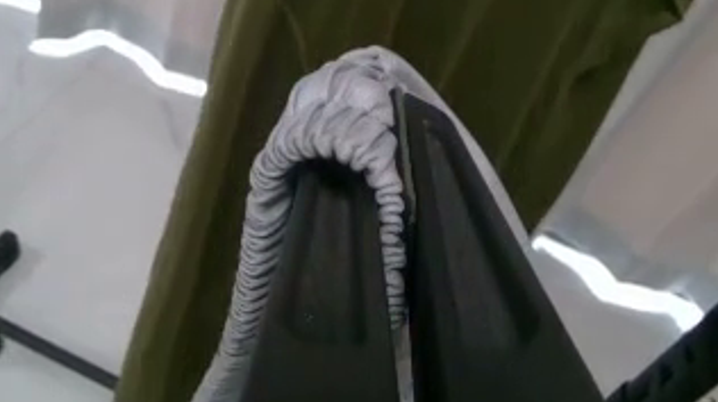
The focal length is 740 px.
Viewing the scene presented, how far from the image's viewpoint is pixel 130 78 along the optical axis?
55.22 inches

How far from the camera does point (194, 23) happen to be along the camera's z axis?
4.401ft

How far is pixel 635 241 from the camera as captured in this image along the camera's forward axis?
1.350 m

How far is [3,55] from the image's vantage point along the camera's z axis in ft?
4.340

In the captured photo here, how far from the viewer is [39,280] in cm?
105.4

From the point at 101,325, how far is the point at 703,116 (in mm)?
959

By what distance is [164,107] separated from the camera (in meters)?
1.377

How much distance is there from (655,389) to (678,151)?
71.1 centimetres

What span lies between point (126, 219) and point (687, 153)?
0.911m

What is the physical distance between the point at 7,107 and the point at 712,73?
3.772ft

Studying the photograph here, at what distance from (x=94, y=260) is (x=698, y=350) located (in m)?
0.848

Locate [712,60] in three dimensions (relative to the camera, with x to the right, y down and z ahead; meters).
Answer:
(0.519, -0.210, 1.098)

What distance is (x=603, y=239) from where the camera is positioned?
137.6 centimetres

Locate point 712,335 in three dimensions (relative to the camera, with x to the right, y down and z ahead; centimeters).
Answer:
(25.5, 9.6, 55.8)

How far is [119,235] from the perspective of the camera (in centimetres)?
115.1

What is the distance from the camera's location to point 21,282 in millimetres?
1041

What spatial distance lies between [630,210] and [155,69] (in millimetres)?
919

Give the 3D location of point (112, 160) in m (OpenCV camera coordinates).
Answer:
(-0.428, -0.072, 1.250)
